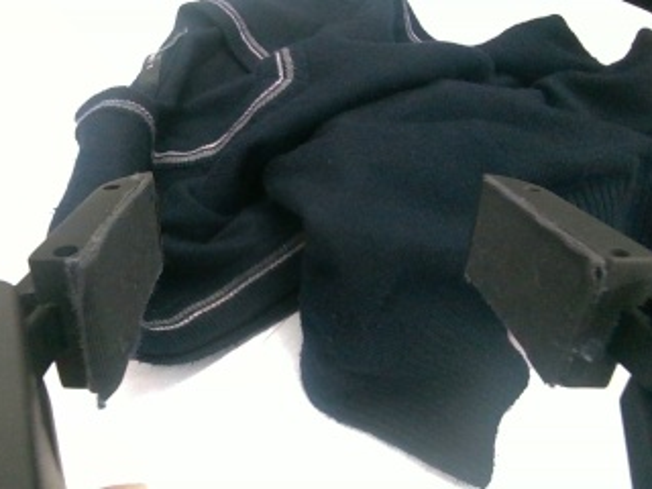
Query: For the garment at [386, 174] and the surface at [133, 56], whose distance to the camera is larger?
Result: I think the surface at [133, 56].
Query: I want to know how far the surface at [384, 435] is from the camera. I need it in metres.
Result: Roughly 0.200 metres.
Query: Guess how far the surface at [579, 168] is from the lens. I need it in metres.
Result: 0.211 metres from the camera.
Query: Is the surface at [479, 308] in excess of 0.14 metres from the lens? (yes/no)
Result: yes
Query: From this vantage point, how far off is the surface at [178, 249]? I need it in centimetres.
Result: About 20.4 centimetres.
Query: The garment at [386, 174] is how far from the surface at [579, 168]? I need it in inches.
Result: Roughly 3.5 inches.
